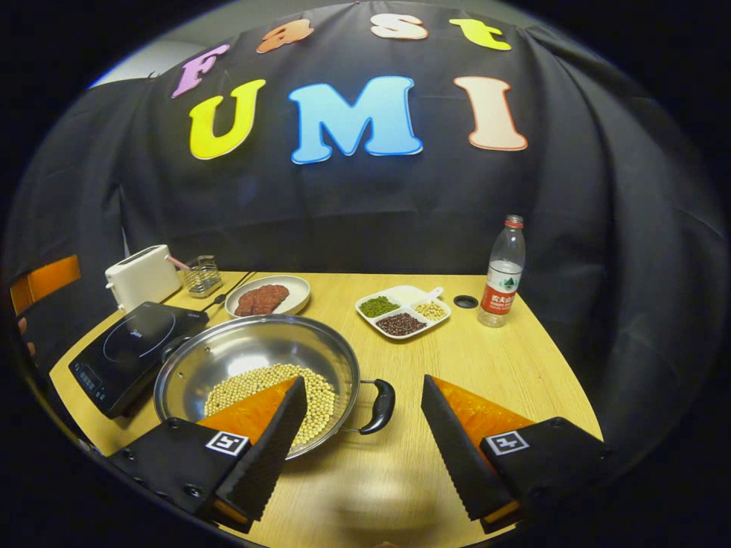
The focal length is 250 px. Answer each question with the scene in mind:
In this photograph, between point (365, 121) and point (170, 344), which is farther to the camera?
point (365, 121)

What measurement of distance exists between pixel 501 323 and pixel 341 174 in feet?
1.85

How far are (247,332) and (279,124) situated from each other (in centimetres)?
64.9

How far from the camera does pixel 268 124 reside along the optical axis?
0.56 meters

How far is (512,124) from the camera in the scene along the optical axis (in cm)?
45.5

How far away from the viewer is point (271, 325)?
35.9 cm

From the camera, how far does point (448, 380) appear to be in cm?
30.8

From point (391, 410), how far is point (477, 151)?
0.66 meters

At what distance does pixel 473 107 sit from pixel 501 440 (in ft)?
2.45

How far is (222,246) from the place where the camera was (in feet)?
2.52

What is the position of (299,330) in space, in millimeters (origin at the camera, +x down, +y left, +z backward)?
(97, 100, -352)

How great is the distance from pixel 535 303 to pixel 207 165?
1.21 meters

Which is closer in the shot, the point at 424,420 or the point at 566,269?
the point at 424,420

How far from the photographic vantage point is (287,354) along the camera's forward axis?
342 millimetres

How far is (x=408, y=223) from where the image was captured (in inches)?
25.21

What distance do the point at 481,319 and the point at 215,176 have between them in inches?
35.47

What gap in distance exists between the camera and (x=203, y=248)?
771 millimetres

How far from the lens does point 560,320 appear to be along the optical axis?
0.63 meters

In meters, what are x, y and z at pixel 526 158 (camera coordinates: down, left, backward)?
(-0.364, -0.441, -0.492)

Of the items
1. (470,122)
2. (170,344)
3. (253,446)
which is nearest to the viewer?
(253,446)

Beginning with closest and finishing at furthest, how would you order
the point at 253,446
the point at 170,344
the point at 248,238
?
1. the point at 253,446
2. the point at 170,344
3. the point at 248,238

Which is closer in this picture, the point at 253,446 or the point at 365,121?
the point at 253,446

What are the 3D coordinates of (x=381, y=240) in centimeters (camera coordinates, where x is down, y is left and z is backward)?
(-10.7, -4.6, -67.3)
